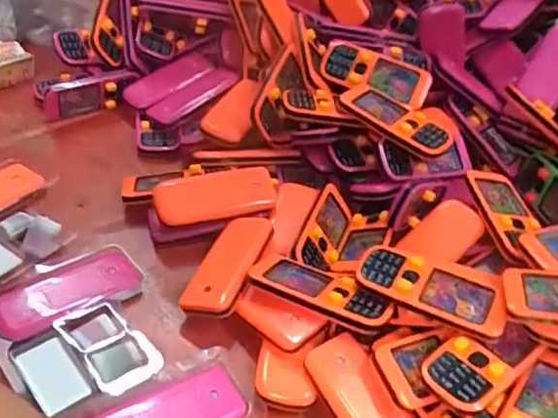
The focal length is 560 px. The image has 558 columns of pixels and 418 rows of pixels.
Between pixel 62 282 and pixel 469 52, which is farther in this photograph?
pixel 469 52

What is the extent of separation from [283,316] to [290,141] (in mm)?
197

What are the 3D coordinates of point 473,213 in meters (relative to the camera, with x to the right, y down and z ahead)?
(0.159, 0.004, 0.459)

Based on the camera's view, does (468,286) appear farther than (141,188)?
No

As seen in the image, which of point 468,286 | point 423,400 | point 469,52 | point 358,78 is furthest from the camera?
point 469,52

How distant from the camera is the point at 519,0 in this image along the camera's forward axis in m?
0.584

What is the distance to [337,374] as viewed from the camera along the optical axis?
1.235ft

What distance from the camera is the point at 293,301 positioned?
1.296 feet

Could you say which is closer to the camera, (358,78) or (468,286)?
(468,286)

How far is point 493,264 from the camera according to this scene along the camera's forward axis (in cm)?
46.2

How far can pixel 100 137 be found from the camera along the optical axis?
1.871ft

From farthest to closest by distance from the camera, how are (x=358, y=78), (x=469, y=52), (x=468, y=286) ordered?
(x=469, y=52), (x=358, y=78), (x=468, y=286)

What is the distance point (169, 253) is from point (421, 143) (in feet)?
0.770

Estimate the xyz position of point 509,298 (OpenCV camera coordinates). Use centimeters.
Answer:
(15.3, 5.9, 37.3)

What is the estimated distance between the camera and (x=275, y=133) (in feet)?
1.739

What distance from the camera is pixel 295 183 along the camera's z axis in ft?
1.691

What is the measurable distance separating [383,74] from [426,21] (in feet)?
0.240

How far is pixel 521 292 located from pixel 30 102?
51.0 cm

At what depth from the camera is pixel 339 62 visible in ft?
1.769

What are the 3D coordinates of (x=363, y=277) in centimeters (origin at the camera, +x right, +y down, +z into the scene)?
(6.0, 4.9, 40.1)

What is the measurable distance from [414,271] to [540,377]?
0.105 meters

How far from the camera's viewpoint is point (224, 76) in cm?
59.0

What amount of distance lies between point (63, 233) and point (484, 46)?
0.455 metres
